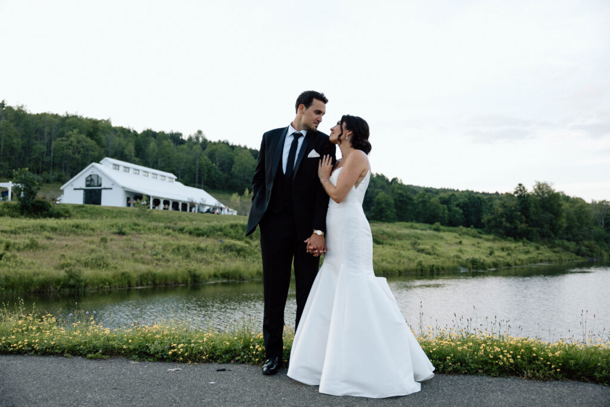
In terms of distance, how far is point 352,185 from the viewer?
13.0 ft

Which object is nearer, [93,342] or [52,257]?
[93,342]

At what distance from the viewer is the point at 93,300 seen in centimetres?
1738

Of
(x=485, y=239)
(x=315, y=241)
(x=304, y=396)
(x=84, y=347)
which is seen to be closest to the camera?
(x=304, y=396)

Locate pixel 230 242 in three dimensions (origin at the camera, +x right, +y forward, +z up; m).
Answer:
(-5.20, 30.08, -2.76)

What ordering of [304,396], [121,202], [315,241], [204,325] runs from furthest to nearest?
[121,202]
[204,325]
[315,241]
[304,396]

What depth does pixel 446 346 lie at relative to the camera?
4.66 m

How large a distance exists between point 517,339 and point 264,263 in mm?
3153

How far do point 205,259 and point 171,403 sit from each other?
24.1m

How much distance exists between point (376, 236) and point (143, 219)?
23.0m

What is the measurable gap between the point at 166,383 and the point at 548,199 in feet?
293

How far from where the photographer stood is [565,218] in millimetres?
77250

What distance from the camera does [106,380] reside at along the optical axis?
12.6 ft

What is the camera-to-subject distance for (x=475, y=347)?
458 centimetres

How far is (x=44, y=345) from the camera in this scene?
196 inches

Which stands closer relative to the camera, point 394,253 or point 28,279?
point 28,279

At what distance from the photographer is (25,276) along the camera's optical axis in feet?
60.6

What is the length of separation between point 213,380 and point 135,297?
16.3 meters

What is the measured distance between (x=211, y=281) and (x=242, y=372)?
2102cm

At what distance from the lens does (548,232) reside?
70.6 m

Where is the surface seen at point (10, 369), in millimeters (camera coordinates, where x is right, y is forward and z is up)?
(-2920, 4250, -1647)

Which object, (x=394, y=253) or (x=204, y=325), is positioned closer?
(x=204, y=325)

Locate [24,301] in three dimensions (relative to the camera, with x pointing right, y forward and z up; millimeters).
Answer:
(-10502, 16031, -3675)
